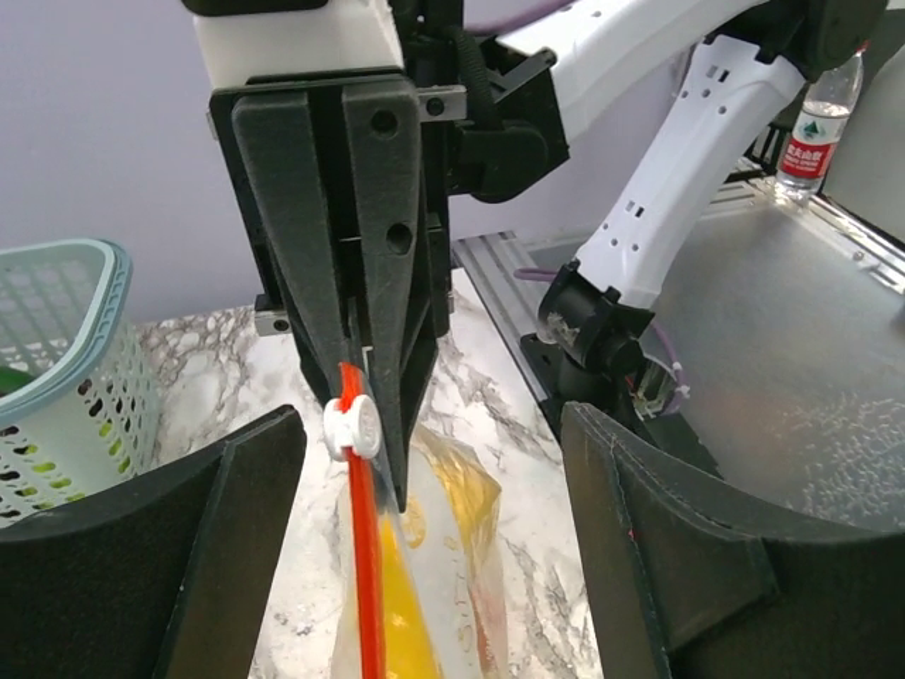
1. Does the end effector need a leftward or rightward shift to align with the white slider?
Left, that's it.
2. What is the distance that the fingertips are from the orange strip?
Around 2.5 cm, I'd say.
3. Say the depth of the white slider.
Around 13.9 cm.
